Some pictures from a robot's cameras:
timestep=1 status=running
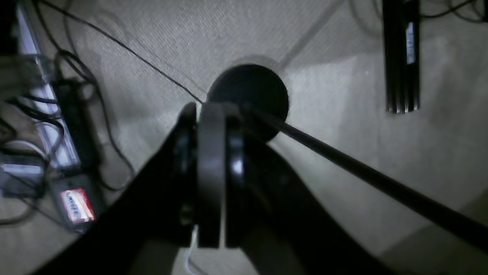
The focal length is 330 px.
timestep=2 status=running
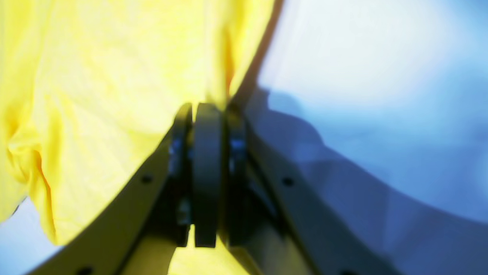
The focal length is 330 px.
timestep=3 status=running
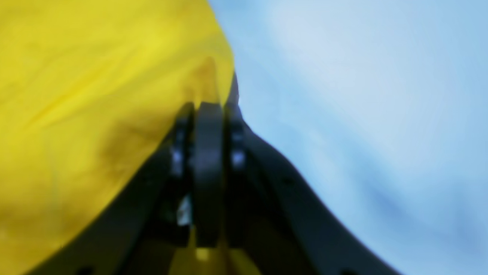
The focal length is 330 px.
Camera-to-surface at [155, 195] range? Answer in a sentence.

The surface at [155, 195] sits about 7.6 centimetres away.

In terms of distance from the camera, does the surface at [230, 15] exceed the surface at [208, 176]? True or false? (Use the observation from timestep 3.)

True

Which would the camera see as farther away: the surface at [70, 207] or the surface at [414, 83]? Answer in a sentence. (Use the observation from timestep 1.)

That would be the surface at [414, 83].

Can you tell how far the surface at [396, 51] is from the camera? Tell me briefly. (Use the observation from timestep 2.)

Close to 10.2 centimetres.

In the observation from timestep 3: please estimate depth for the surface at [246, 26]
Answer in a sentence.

It's roughly 15.7 centimetres from the lens.

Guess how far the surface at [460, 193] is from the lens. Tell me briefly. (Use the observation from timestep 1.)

Roughly 126.6 centimetres from the viewpoint.

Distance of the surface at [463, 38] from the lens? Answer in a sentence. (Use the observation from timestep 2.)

The camera is 9.3 centimetres from the surface at [463, 38].

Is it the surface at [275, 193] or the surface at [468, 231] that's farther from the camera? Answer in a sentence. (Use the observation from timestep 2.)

I'd go with the surface at [468, 231].

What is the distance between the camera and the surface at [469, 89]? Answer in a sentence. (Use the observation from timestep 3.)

It's about 15.1 centimetres away.

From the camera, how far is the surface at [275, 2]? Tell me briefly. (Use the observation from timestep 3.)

Somewhere near 15.8 centimetres.

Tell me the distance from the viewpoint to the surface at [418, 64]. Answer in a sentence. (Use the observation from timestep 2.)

I'd estimate 10.0 centimetres.

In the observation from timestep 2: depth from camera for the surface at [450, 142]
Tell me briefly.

Approximately 10.2 centimetres.

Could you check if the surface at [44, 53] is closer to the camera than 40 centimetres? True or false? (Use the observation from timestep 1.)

False

